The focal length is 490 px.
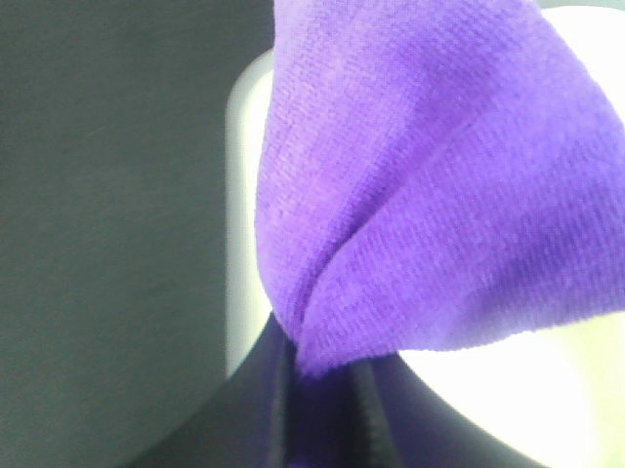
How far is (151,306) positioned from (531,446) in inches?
13.82

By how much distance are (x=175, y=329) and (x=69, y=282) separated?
12.2 centimetres

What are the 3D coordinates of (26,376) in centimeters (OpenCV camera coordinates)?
(-27.1, 15.2, 46.8)

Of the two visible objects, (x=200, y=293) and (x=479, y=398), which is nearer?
(x=479, y=398)

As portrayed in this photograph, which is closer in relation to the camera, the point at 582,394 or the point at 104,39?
the point at 582,394

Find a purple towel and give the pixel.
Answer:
(430, 175)

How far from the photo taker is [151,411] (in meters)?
0.443

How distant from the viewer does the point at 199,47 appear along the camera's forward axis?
55.3cm

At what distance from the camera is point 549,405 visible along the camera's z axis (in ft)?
1.304

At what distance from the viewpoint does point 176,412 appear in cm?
44.0

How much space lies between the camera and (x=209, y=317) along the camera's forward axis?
18.17 inches

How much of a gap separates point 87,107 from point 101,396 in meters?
0.306

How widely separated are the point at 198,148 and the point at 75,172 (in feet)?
0.442

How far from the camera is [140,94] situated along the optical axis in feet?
1.785

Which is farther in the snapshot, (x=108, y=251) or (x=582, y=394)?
(x=108, y=251)

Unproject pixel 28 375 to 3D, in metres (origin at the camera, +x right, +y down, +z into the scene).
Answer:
(-0.269, 0.151, 0.468)

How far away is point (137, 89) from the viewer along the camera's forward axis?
546 millimetres

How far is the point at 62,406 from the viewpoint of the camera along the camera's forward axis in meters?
0.456
